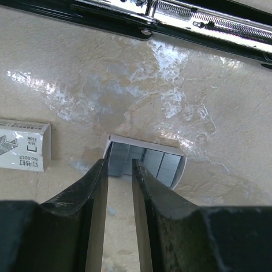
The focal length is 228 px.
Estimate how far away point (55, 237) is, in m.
0.049
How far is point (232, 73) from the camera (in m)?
0.151
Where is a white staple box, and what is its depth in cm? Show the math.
Position in the image: (8, 145)
Opposite edges: (4, 166), (9, 120)
Size in the image = √((9 − 4)² + (166 − 120)²) = 46 px
True size ≈ 3.3 cm
Distance = focal length × true size ÷ size in the image = 228 × 3.3 ÷ 46 = 16.4 cm
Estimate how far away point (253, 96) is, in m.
0.156
